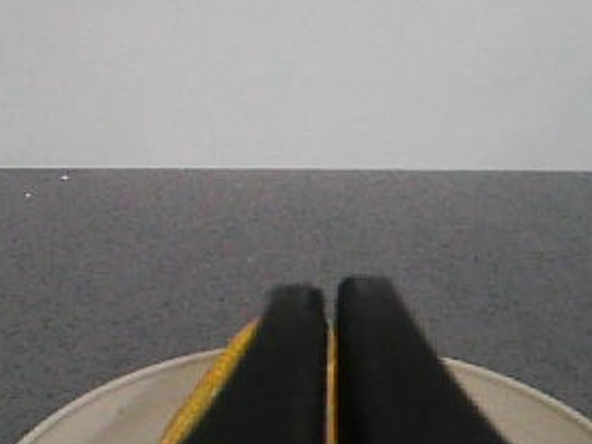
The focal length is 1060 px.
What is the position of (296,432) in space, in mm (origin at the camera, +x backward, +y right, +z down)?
(-85, 0, 16)

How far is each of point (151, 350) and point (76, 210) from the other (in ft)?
0.577

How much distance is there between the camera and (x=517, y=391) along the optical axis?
374 mm

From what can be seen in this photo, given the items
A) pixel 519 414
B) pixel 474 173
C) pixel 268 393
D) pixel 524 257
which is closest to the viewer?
pixel 268 393

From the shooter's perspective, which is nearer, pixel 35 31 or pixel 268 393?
pixel 268 393

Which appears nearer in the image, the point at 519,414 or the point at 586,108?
the point at 519,414

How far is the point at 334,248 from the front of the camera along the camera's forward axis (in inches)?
22.80

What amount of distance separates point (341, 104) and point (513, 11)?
0.406ft

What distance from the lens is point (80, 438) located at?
1.168 feet

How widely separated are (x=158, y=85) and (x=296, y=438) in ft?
1.945

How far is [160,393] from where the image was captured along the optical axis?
1.249 ft

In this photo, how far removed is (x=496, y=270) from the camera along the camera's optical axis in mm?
559

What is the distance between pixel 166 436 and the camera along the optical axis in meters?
0.302

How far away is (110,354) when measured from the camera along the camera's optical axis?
0.468 meters

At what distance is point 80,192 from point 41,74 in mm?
78

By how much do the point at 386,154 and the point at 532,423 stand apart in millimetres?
349

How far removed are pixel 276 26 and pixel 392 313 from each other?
56.4 cm

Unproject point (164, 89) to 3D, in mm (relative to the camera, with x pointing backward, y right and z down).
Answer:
(-662, -82, -82)

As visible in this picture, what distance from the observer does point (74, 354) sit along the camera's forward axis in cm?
46.6

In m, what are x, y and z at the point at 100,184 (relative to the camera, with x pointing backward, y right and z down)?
(-0.663, -0.121, -0.023)

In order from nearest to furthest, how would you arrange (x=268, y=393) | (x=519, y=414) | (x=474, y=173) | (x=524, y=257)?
1. (x=268, y=393)
2. (x=519, y=414)
3. (x=524, y=257)
4. (x=474, y=173)

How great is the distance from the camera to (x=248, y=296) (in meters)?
0.523

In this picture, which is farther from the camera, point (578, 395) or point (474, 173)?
point (474, 173)
